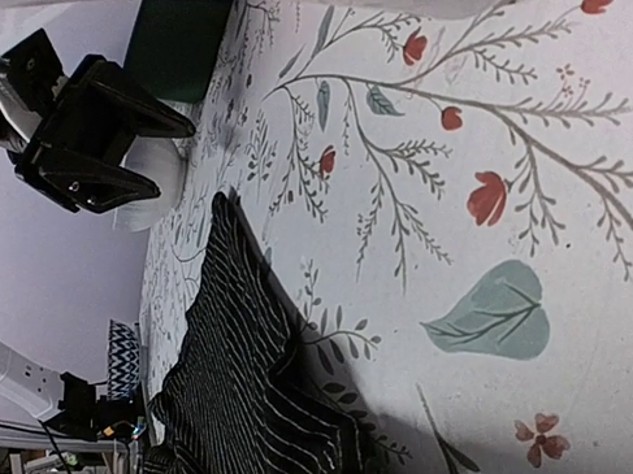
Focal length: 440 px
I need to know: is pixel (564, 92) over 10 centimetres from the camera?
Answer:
No
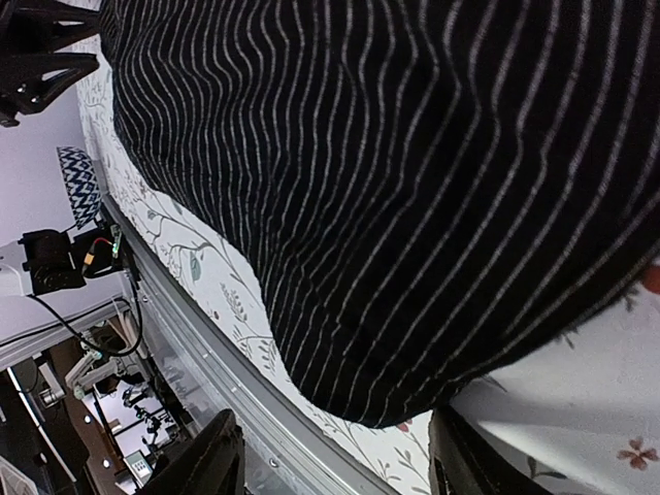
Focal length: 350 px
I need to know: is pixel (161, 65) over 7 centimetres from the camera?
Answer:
Yes
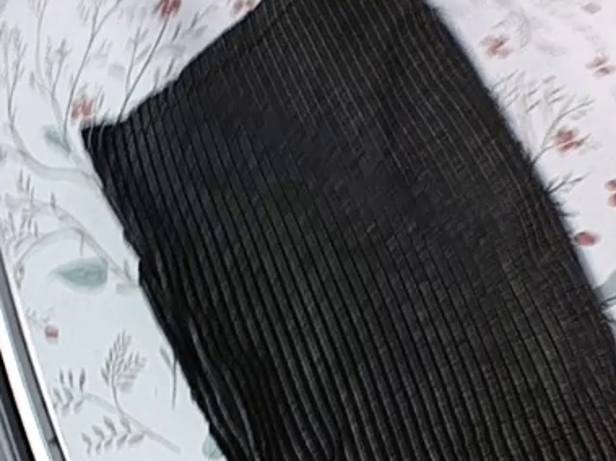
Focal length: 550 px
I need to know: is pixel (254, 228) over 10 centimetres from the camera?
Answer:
Yes
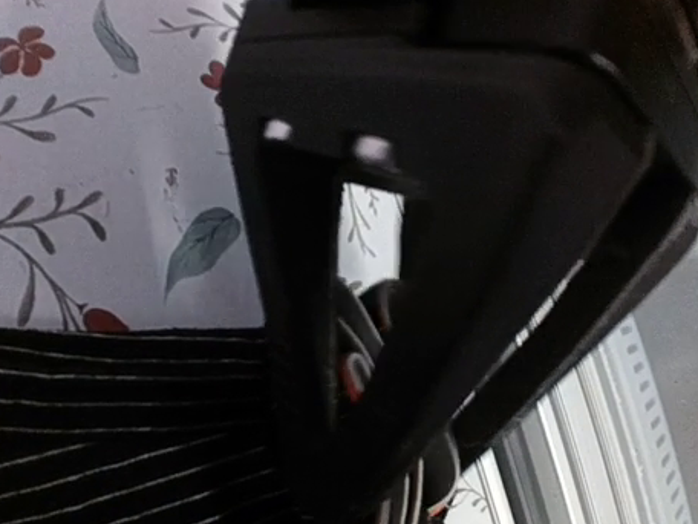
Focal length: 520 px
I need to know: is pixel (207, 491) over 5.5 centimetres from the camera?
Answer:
Yes
